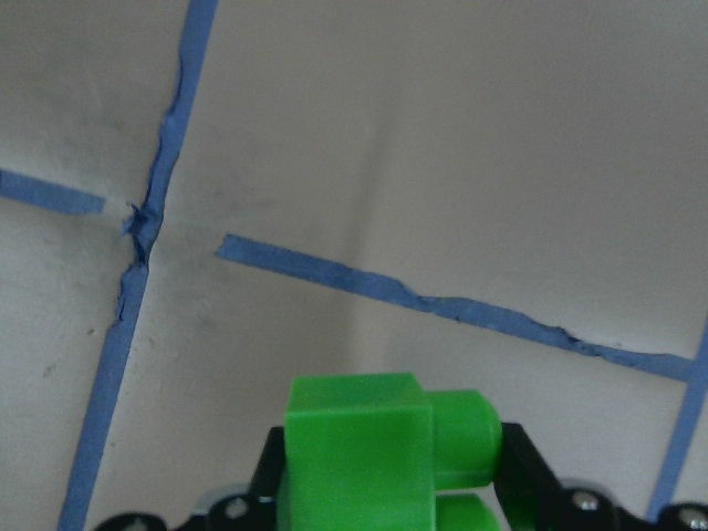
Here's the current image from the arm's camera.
Looking at this photo, what's the depth of the spot at (x=51, y=139)? Roughly is fine. Write numbers in words.
=> Twenty centimetres.
Where along the depth axis is the spot at (x=139, y=502), counting from the camera? Roughly is fine. Write numbers in words.
=> Twenty-one centimetres.
What depth does the camera see the spot at (x=620, y=50) at? Roughly is fine. Write numbers in words.
=> Twenty-one centimetres.
What's the distance between the spot at (x=139, y=502) and the spot at (x=51, y=139)? Roughly is fine. Write numbers in words.
=> Fifteen centimetres.
How far is the spot at (x=167, y=80) from me, looking through this camera? Roughly is fine. Write numbers in words.
=> Twenty centimetres.
Less than 40 centimetres between the lens and the spot at (x=487, y=81)?
=> Yes.
